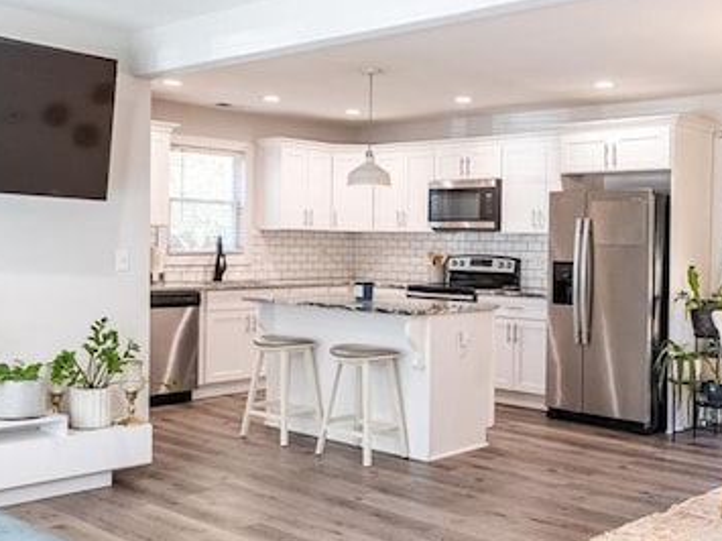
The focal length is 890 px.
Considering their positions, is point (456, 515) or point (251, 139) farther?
point (251, 139)

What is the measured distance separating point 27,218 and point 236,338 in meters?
3.07

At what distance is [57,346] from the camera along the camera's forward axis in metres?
4.98

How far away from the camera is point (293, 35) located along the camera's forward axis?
166 inches

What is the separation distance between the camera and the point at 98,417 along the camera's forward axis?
4.87m

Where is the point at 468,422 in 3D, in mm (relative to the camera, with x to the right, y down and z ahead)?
(698, 977, 5709)

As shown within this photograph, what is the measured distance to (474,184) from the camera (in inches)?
301

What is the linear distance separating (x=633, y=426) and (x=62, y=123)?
4308 mm

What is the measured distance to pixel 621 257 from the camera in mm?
6354

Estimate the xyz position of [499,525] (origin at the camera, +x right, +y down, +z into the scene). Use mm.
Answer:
(659, 1213, 4200)

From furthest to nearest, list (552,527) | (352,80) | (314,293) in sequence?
(314,293) → (352,80) → (552,527)

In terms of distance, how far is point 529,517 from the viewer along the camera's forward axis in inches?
170

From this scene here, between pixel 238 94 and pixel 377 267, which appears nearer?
pixel 238 94

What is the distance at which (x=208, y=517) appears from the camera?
4372 millimetres

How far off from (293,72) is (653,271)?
9.58ft

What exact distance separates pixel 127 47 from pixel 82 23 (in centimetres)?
29

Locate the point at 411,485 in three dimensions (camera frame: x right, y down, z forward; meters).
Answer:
(0.28, 1.18, 4.92)

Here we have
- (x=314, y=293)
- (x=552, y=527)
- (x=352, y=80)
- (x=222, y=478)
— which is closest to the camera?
(x=552, y=527)

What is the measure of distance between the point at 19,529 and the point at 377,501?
231cm

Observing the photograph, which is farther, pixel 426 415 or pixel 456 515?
pixel 426 415

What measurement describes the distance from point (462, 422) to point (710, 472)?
1539mm

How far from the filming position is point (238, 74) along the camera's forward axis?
6418 mm

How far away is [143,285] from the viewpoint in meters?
5.35
